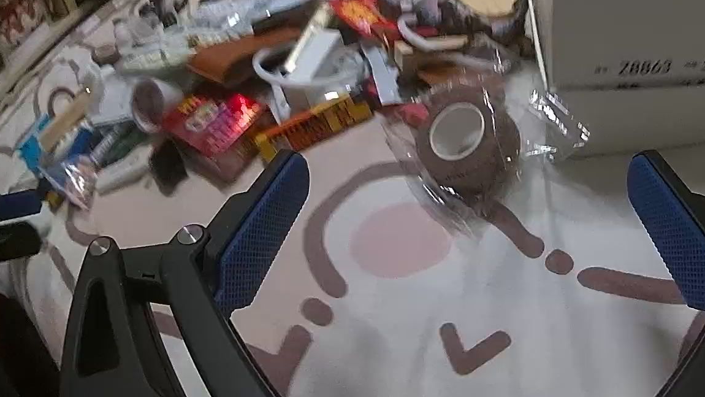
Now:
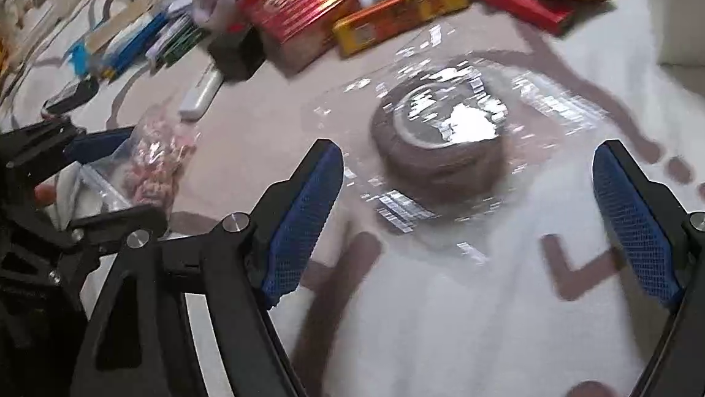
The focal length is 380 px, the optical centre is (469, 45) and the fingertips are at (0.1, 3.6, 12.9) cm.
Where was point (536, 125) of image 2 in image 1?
[430, 231]
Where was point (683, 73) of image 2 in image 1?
[571, 166]
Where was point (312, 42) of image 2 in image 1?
[237, 156]
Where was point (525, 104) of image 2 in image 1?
[420, 211]
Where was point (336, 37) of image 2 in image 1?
[257, 151]
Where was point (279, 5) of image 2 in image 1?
[203, 125]
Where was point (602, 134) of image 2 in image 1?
[489, 235]
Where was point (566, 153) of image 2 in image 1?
[456, 254]
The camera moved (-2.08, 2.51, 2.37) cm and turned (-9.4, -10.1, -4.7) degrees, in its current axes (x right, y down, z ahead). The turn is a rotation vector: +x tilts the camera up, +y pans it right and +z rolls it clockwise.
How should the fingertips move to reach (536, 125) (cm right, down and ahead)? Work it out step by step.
In image 1: (430, 231)
Lens distortion: too large to triangulate
Depth by eye ≈ 14.6 cm
Right of the camera = (x - centre x) * depth / focal length = (536 - 469) * 14.6 / 380 = 2.6 cm
Down from the camera = (y - centre y) * depth / focal length = (125 - 45) * 14.6 / 380 = 3.1 cm
From the fingertips = (right, down, depth) - fingertips = (2.6, 3.1, 14.6) - (0.1, 3.6, 12.9) = (2.5, -0.5, 1.7) cm
Is that point where the fingertips would close? no
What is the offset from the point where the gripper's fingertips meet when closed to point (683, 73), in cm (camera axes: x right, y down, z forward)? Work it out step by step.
In image 1: (571, 166)
Lens distortion: too large to triangulate
Depth by eye ≈ 15.6 cm
Right of the camera ≈ 9.9 cm
Down from the camera ≈ 1.3 cm
From the fingertips = (right, down, depth) - fingertips = (9.9, 1.3, 15.6) - (0.1, 3.6, 12.9) = (9.8, -2.3, 2.7) cm
Is that point where the fingertips would close? no
